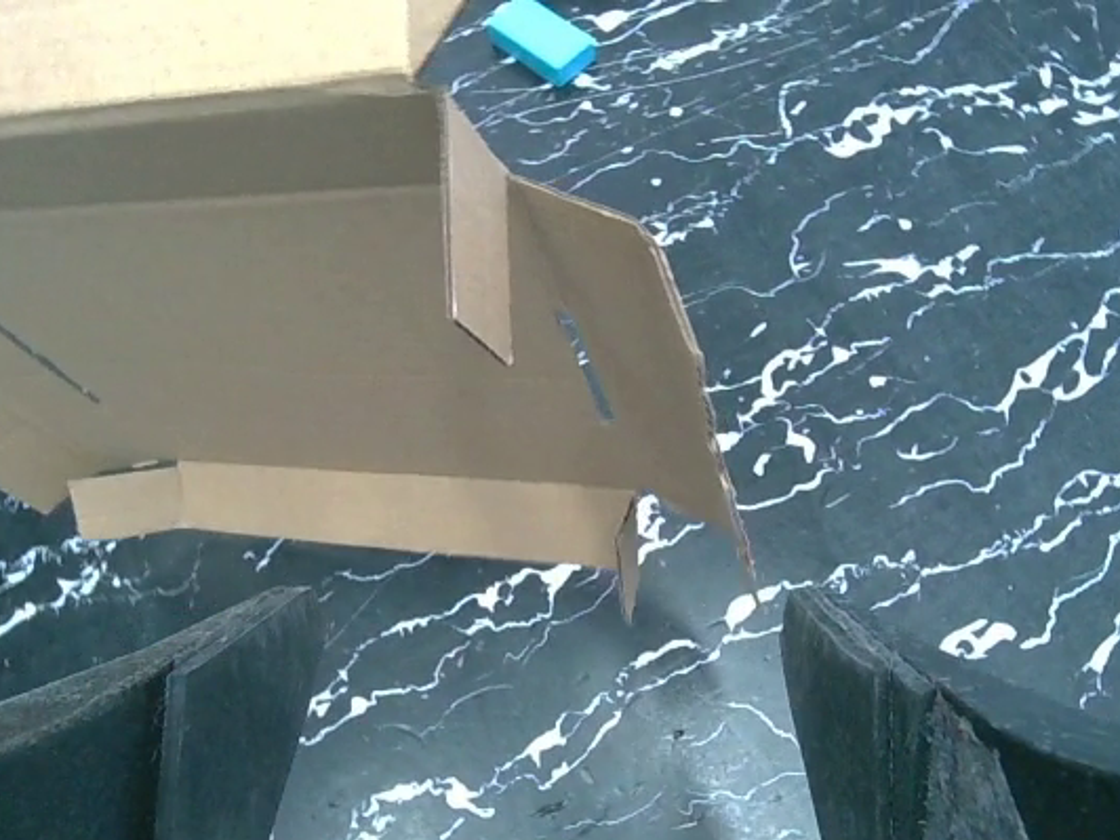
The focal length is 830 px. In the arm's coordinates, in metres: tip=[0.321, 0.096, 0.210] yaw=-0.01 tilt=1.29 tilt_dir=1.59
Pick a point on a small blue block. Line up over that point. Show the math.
Small blue block: pixel (548, 43)
Spot straight below the gripper: (593, 753)
Gap right in the image ≈ -0.020 m
Gap up in the image ≈ 0.372 m
Image right, in the arm's axes = (cos(yaw), sin(yaw)) = (cos(-0.01), sin(-0.01)) = (1.000, -0.010)
Image up, in the arm's axes = (-sin(yaw), cos(yaw)) = (0.010, 1.000)
Move = gap right × image right + gap up × image up = -0.020 × (1.000, -0.010) + 0.372 × (0.010, 1.000) = (-0.016, 0.372) m
New position = tip + move = (0.321, 0.096) + (-0.016, 0.372) = (0.305, 0.468) m
Distance to move = √((-0.016)² + 0.372²) = 0.372 m
Already lined up (within 0.02 m)? 0.372 ≥ 0.02, so no
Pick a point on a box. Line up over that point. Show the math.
Box: pixel (238, 289)
Spot straight below the gripper: (593, 753)
Gap right in the image ≈ -0.081 m
Gap up in the image ≈ 0.092 m
Image right, in the arm's axes = (cos(yaw), sin(yaw)) = (cos(-0.01), sin(-0.01)) = (1.000, -0.010)
Image up, in the arm's axes = (-sin(yaw), cos(yaw)) = (0.010, 1.000)
Move = gap right × image right + gap up × image up = -0.081 × (1.000, -0.010) + 0.092 × (0.010, 1.000) = (-0.080, 0.093) m
New position = tip + move = (0.321, 0.096) + (-0.080, 0.093) = (0.241, 0.189) m
Distance to move = √((-0.080)² + 0.093²) = 0.123 m
Already lined up (within 0.02 m)? 0.123 ≥ 0.02, so no
